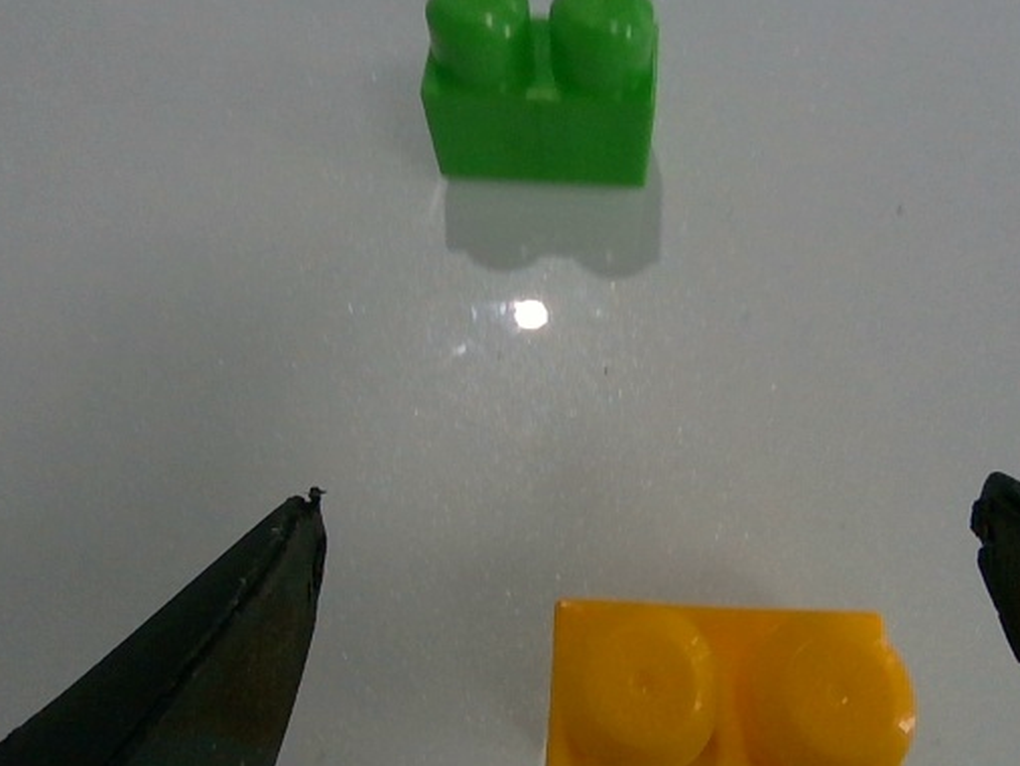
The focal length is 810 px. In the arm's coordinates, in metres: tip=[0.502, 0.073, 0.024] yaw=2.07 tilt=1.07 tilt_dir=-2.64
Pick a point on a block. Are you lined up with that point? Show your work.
Block: at (668, 694)
Going straight down, the gripper lands at: (587, 634)
Offset right in the image ≈ 0.010 m
Offset up in the image ≈ -0.019 m
Image right, in the arm's axes = (cos(yaw), sin(yaw)) = (cos(2.07), sin(2.07)) = (-0.479, 0.878)
Image up, in the arm's axes = (-sin(yaw), cos(yaw)) = (-0.878, -0.479)
Move = offset right · image right + offset up · image up = 0.010 · (-0.479, 0.878) + (-0.019) · (-0.878, -0.479) = (0.012, 0.018) m
New position = tip + move = (0.502, 0.073) + (0.012, 0.018) = (0.514, 0.091) m
Distance to move = √(0.012² + 0.018²) = 0.022 m
Lined up (within 0.02 m)? 0.022 ≥ 0.02, so no
